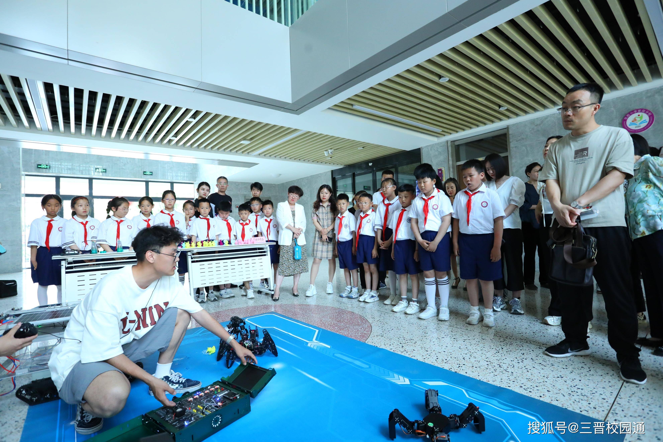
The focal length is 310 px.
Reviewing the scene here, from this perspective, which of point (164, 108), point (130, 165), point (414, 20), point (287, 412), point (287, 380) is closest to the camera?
point (287, 412)

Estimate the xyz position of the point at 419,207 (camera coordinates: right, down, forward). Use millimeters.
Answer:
(893, -139, 3180)

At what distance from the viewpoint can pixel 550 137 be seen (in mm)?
4652

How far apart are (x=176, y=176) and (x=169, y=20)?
902 centimetres

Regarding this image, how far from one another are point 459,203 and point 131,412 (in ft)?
9.29

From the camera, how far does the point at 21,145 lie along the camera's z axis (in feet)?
18.4

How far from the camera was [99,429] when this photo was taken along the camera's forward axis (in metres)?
1.42

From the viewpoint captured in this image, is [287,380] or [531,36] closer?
[287,380]

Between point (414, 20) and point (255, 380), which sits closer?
point (255, 380)

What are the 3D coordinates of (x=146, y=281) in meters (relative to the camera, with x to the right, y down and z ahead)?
(-0.95, 0.31, 1.61)

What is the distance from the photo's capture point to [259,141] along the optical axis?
6668 mm

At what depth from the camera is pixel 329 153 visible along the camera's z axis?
7.61 m

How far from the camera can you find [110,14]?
339 centimetres

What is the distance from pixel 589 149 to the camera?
181cm

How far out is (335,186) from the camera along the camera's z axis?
33.5 ft

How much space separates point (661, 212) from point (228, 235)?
15.3 feet

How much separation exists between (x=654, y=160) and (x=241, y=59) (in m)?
4.34

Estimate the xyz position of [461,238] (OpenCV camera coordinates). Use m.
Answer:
(1.21, 0.17, 2.92)

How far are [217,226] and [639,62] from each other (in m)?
5.90

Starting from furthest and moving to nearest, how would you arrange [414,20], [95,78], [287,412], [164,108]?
1. [164,108]
2. [95,78]
3. [414,20]
4. [287,412]

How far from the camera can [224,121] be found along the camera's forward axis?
5.47m

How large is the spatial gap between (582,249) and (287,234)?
3339mm

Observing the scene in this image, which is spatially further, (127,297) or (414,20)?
(414,20)
